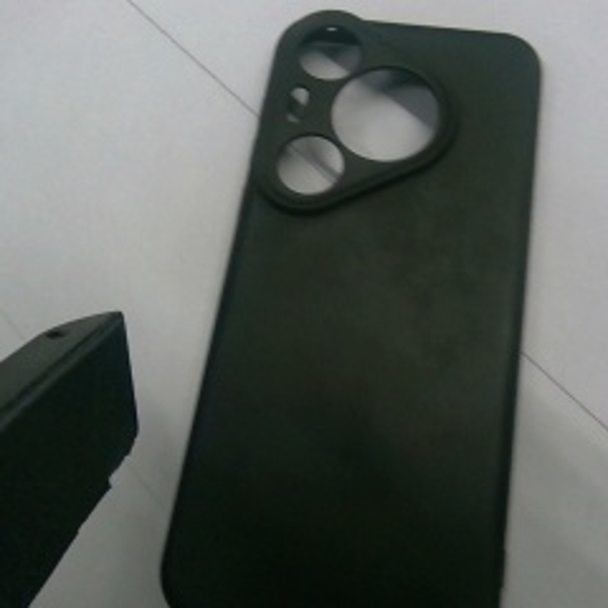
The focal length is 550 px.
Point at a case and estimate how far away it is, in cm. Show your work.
Position in the image: (376, 353)
Opposite edges: (220, 306), (521, 329)
Apparent size = sqrt((521 - 220)^2 + (329 - 306)^2) = 302 px
True size: about 7.7 cm
Depth = focal length * true size / apparent size = 550 * 7.7 / 302 = 14.0 cm
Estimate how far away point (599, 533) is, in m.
0.130
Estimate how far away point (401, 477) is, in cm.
13.0
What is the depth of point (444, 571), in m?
0.125
